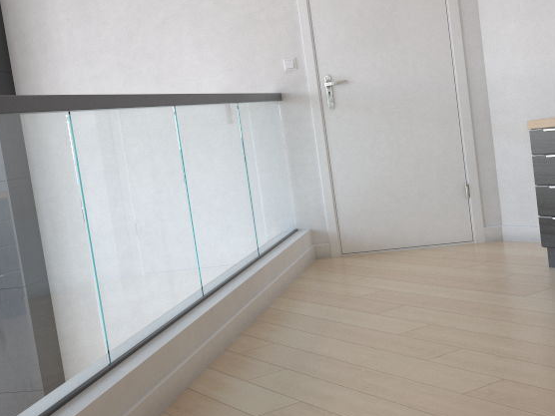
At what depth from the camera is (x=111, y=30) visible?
19.4 ft

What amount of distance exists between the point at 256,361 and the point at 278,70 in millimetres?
2675

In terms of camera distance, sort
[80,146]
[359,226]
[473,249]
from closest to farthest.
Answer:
[80,146], [473,249], [359,226]

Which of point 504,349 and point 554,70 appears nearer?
point 504,349

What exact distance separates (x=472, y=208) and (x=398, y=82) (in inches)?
35.8

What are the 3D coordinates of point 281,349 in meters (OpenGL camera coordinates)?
(0.02, -0.58, -3.62)

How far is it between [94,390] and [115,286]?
445 mm

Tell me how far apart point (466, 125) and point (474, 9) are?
0.69 metres

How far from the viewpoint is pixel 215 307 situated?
12.2 feet

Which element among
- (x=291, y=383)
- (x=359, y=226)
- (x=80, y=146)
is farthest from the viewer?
(x=359, y=226)

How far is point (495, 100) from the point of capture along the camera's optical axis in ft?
17.7

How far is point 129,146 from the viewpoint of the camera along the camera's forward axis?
3.25 meters

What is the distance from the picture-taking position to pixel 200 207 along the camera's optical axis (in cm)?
396

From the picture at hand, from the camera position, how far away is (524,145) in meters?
5.26

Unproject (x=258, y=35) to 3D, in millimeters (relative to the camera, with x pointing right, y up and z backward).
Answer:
(-127, 1108, -5708)

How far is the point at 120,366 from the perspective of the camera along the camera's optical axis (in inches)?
114

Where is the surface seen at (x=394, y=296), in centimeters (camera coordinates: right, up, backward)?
(57, -43, -433)

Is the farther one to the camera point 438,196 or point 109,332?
point 438,196

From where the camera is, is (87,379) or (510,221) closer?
(87,379)

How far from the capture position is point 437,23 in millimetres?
5450

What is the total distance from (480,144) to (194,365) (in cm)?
282

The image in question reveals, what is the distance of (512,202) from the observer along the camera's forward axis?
5.42 meters

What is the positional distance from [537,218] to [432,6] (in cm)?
143
